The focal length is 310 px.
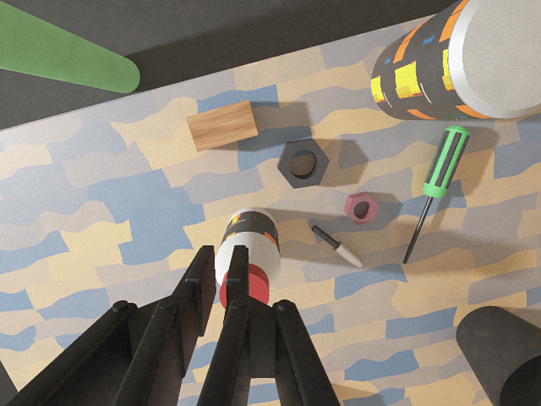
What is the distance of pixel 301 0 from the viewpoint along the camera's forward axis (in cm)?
79.5

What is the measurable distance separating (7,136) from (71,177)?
6.1cm

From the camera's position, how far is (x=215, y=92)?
0.262 metres

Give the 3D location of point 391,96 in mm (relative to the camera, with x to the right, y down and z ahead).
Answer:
(89, -78, 225)

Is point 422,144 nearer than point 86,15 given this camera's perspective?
Yes

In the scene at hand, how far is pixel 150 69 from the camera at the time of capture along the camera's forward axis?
832 mm

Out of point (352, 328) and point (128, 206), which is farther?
point (352, 328)

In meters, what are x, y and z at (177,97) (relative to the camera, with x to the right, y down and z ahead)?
(-0.080, -0.090, 0.263)

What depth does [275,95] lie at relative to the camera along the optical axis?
0.263m

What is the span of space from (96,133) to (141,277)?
14.2 centimetres

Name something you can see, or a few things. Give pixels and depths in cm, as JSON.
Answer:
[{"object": "screwdriver", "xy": [441, 172], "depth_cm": 26.3}, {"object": "plug", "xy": [340, 248], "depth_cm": 28.8}, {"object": "can", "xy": [464, 64], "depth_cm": 14.6}, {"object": "cup", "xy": [501, 353], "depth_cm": 26.1}, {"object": "nut", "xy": [313, 173], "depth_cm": 26.6}, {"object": "block", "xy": [222, 125], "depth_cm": 24.4}]

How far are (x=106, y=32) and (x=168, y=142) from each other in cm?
74.5

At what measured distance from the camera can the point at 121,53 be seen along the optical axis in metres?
0.821

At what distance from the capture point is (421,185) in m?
0.285

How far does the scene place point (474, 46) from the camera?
0.144 metres

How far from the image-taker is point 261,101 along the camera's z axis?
265 mm

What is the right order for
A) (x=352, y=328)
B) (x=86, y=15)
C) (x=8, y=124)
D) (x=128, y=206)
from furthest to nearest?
1. (x=8, y=124)
2. (x=86, y=15)
3. (x=352, y=328)
4. (x=128, y=206)

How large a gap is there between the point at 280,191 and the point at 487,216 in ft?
0.655
